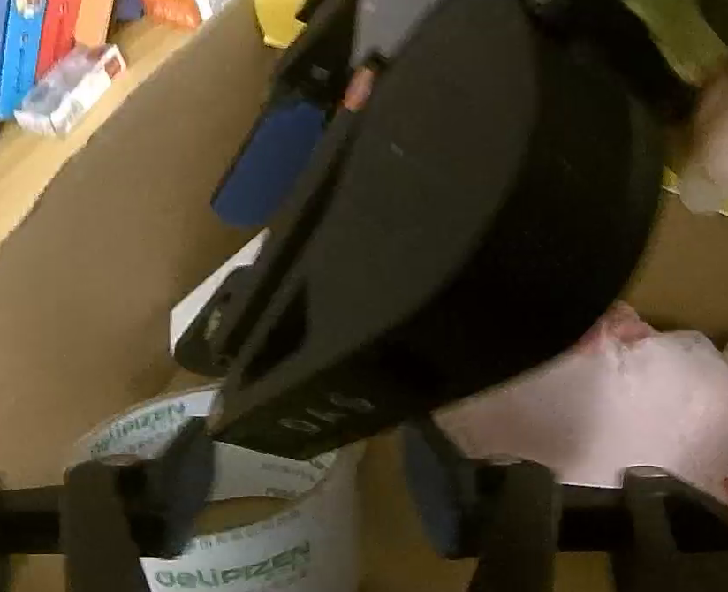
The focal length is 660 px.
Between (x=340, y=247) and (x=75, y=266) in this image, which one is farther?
(x=75, y=266)

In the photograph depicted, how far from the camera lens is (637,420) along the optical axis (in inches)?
6.04

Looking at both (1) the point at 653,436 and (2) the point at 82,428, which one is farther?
(2) the point at 82,428

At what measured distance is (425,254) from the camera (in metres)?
0.066

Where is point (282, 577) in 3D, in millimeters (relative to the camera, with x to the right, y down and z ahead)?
(-19, 70, 152)

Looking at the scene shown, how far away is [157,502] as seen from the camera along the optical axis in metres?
0.097

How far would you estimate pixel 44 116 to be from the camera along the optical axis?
279 mm

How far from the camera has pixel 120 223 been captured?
197 millimetres

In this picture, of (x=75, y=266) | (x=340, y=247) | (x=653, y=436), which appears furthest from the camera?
(x=75, y=266)

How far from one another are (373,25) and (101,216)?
0.122m

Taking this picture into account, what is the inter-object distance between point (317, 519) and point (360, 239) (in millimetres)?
97

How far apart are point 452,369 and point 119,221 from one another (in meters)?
0.155

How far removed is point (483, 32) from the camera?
0.066 m

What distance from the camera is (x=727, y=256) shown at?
0.165m

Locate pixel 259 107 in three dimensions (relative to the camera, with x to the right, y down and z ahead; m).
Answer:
(-0.037, -0.067, 0.225)

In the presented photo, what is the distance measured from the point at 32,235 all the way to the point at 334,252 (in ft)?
0.408

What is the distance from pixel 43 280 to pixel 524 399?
0.139 meters

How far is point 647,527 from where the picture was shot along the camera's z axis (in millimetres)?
78

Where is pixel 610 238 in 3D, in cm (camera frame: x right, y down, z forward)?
(2.4, -0.5, 6.0)

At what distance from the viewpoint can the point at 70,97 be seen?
0.284 meters

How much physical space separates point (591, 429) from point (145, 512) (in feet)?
0.352

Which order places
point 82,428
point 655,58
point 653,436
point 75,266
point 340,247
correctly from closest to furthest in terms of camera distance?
point 655,58 → point 340,247 → point 653,436 → point 75,266 → point 82,428

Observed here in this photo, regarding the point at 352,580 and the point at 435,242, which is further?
the point at 352,580
